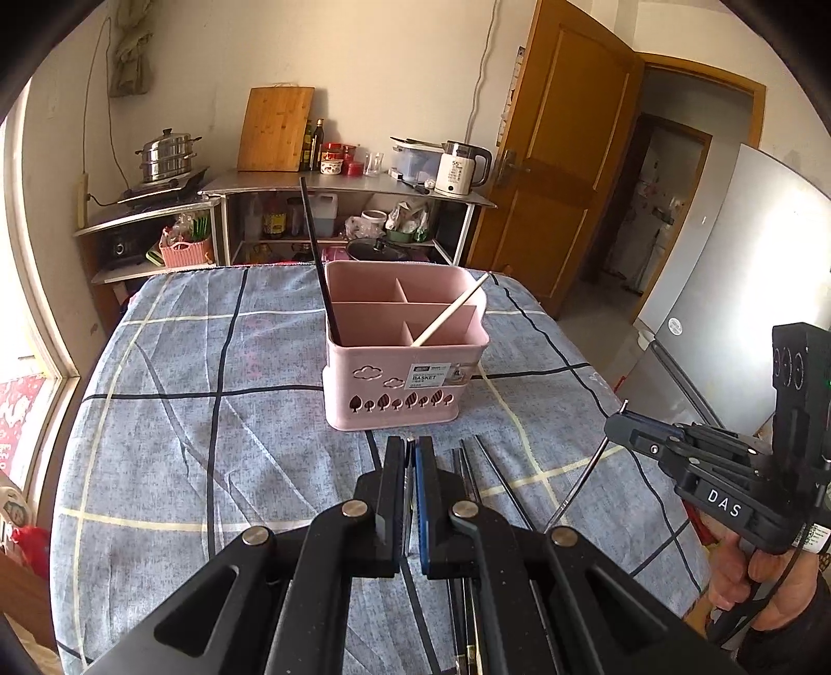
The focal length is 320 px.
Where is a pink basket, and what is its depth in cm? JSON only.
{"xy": [183, 254], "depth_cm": 96.4}
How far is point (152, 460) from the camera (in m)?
0.231
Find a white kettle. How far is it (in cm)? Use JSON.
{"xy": [457, 165], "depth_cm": 108.8}
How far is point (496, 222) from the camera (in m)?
1.416
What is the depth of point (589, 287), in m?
2.843
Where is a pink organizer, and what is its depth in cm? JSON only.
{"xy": [379, 383], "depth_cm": 29.0}
